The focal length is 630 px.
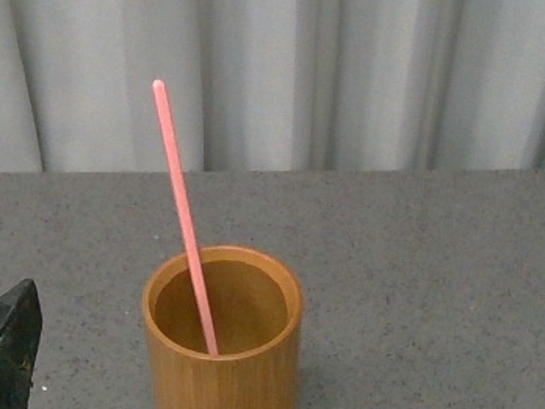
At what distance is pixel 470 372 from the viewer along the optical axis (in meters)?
0.451

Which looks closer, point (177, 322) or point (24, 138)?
point (177, 322)

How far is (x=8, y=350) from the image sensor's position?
0.282 feet

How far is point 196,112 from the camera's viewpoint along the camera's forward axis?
0.630 meters

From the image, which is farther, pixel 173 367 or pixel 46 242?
pixel 46 242

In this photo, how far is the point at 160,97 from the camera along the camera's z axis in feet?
1.064

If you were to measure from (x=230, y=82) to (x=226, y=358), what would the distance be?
39.9 centimetres

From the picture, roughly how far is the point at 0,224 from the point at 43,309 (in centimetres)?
12.7

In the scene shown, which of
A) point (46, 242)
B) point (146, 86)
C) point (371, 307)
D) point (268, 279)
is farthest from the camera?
point (146, 86)

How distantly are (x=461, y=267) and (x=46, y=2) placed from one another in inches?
17.45

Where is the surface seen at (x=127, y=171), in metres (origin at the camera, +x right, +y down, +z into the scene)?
(-0.152, -0.035, 0.643)

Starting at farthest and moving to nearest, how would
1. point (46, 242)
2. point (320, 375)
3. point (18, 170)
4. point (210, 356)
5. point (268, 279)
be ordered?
point (18, 170)
point (46, 242)
point (320, 375)
point (268, 279)
point (210, 356)

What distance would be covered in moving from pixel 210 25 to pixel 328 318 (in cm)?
30.5

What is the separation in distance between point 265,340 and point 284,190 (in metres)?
0.276

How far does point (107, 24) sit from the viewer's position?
55.4 centimetres

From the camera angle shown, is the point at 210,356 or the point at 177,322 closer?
the point at 210,356

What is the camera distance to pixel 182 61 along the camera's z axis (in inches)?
23.31

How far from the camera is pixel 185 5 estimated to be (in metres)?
0.563

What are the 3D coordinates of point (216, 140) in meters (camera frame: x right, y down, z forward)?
(-0.061, -0.070, 0.674)

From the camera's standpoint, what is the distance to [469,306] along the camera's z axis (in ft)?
1.647

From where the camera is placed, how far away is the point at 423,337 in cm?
47.4

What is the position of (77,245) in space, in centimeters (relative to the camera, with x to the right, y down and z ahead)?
(-17.2, 3.6, 54.3)

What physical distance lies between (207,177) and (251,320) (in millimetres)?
296
